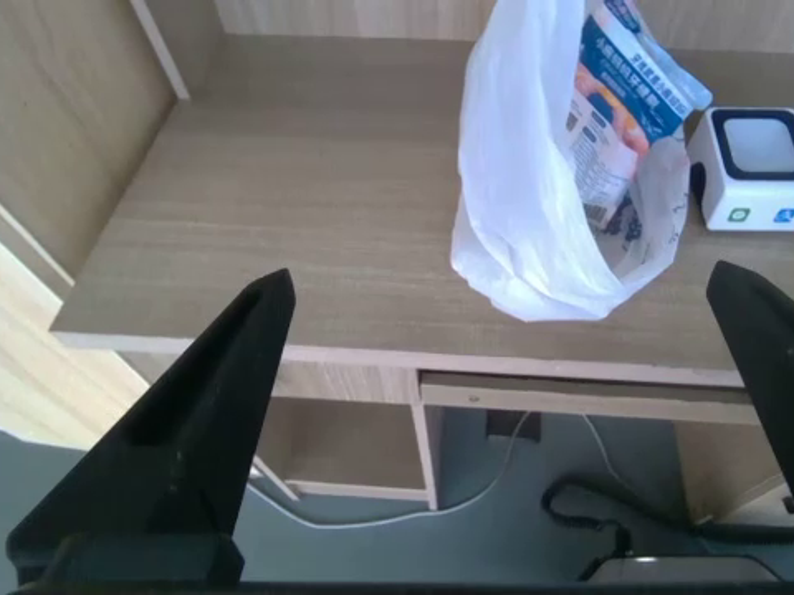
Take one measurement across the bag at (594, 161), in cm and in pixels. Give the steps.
Physical size ≈ 20.3 cm
Endpoints: (459, 151), (688, 168)
Size in the image = √((688 - 459)² + (168 - 151)²) = 230 px
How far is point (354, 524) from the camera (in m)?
1.007
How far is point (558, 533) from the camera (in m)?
1.001
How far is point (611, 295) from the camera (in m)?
0.402
